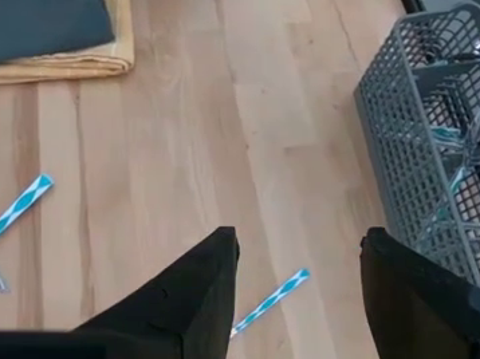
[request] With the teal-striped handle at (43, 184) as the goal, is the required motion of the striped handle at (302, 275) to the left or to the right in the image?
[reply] Left.
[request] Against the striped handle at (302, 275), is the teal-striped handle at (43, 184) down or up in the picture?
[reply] Up.
